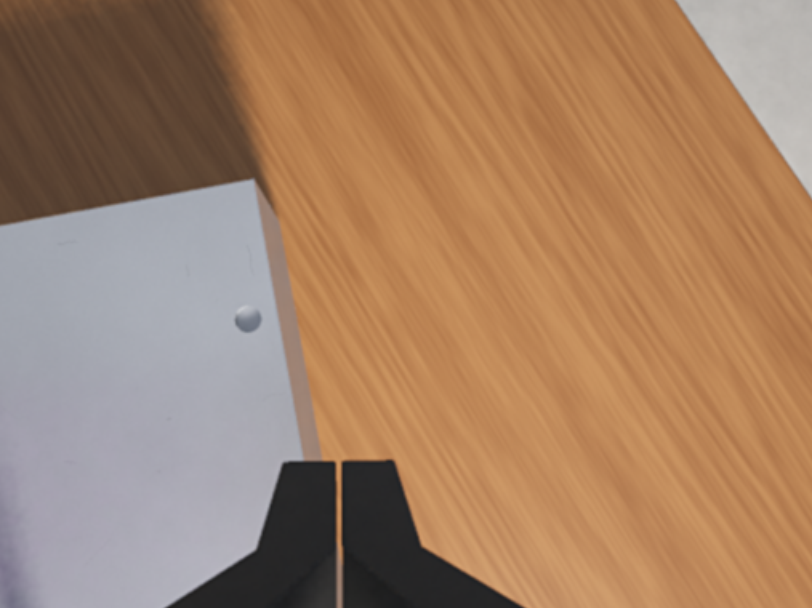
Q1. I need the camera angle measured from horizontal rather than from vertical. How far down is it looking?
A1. ~84°

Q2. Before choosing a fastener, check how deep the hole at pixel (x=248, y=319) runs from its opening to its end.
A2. ~3 mm

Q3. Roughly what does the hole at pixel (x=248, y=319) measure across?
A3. ~8 mm

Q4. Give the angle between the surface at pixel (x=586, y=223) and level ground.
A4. ~0°

